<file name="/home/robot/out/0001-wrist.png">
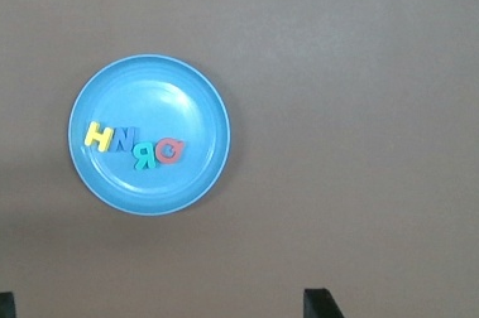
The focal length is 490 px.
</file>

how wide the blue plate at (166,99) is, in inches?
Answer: 7.8 in
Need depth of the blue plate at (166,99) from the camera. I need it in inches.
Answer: 24.2 in
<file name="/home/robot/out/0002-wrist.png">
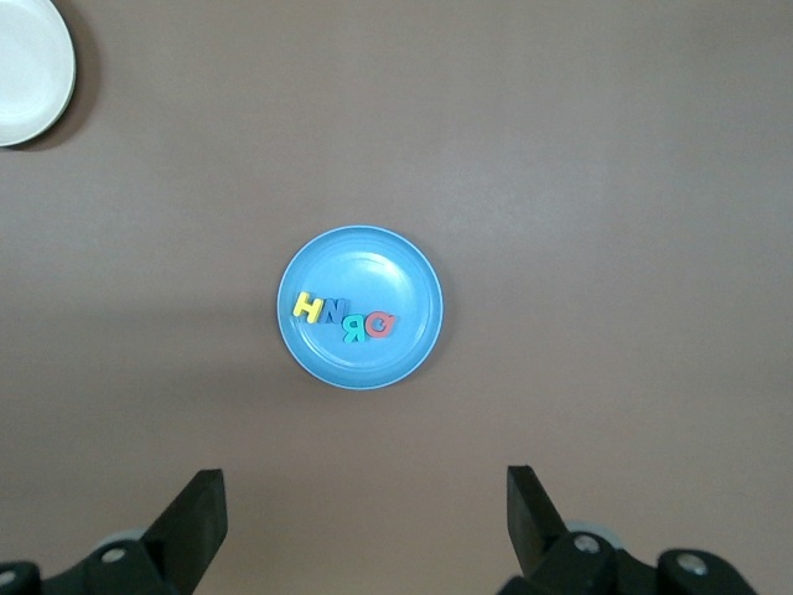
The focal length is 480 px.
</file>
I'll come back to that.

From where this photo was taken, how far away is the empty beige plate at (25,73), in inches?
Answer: 22.3 in
